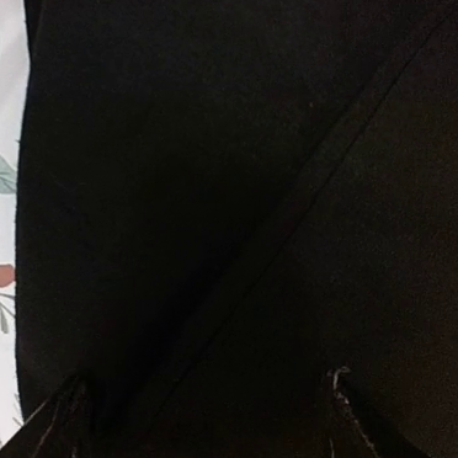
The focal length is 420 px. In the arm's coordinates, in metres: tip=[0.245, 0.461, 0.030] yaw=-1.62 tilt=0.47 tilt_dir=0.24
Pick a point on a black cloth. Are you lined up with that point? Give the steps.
Black cloth: at (305, 143)
Going straight down, the gripper lands at: (209, 371)
Gap right in the picture ≈ 0.025 m
Gap up in the picture ≈ 0.060 m
Picture right, in the arm's axes = (cos(yaw), sin(yaw)) = (cos(-1.62), sin(-1.62)) = (-0.049, -0.999)
Picture up, in the arm's axes = (-sin(yaw), cos(yaw)) = (0.999, -0.049)
Move = gap right × picture right + gap up × picture up = 0.025 × (-0.049, -0.999) + 0.060 × (0.999, -0.049) = (0.059, -0.028) m
Goal = tip + move = (0.245, 0.461) + (0.059, -0.028) = (0.304, 0.433) m
Distance to move = √(0.059² + (-0.028)²) = 0.065 m
Lined up (within 0.02 m)? 0.065 ≥ 0.02, so no
